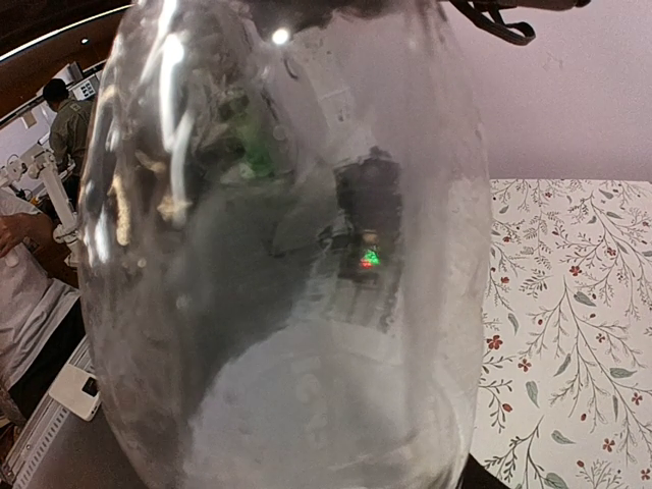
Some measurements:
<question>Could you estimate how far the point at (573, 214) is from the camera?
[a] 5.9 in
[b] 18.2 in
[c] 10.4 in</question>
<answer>b</answer>
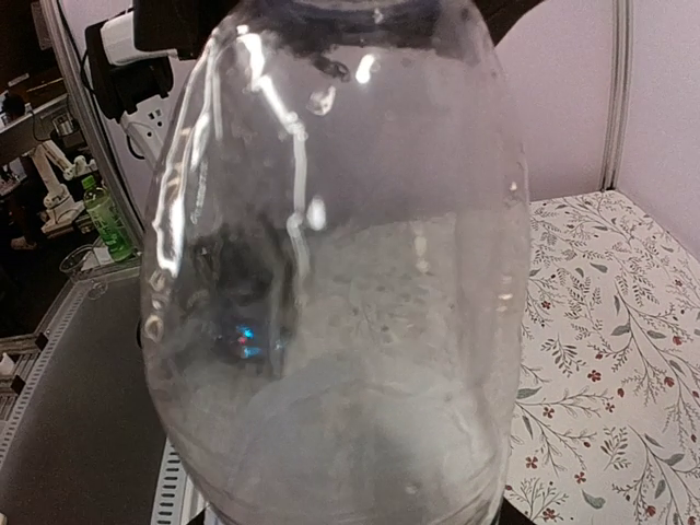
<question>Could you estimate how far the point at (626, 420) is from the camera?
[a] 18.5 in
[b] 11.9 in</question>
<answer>b</answer>
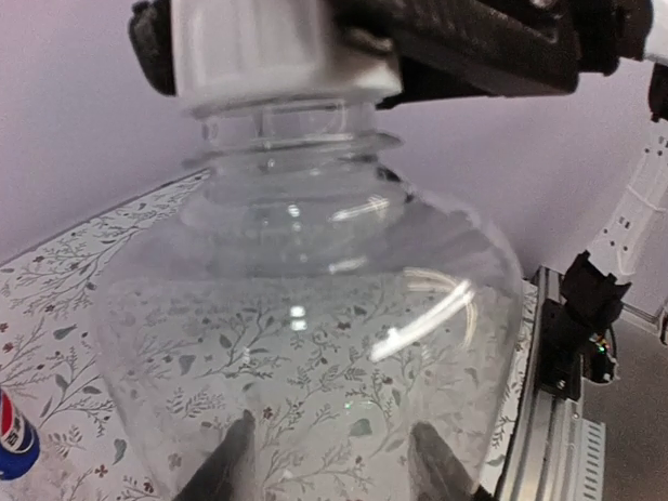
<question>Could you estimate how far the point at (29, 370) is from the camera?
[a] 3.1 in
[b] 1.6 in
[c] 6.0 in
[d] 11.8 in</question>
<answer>d</answer>
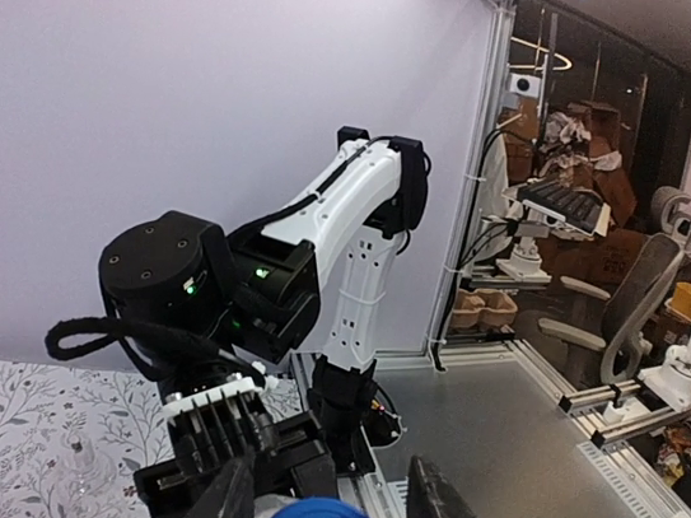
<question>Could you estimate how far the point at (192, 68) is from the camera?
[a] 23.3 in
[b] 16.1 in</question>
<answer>a</answer>
